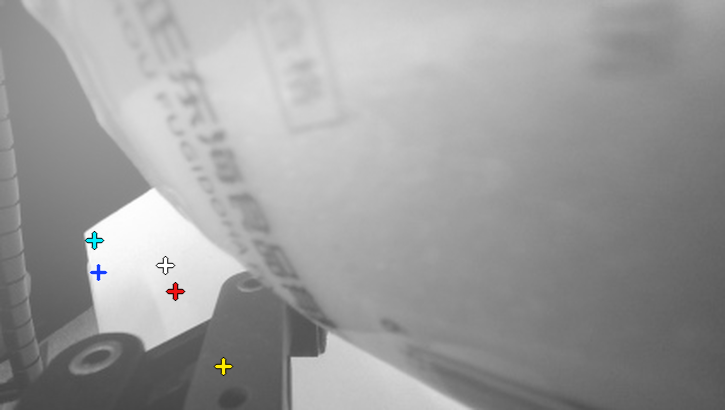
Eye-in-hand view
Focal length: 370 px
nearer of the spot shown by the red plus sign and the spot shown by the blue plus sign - the spot shown by the red plus sign
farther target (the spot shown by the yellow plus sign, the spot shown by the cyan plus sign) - the spot shown by the cyan plus sign
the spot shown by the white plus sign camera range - 0.283 metres
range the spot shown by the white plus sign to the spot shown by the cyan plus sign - 0.114 metres
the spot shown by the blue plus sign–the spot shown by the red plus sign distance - 0.099 metres
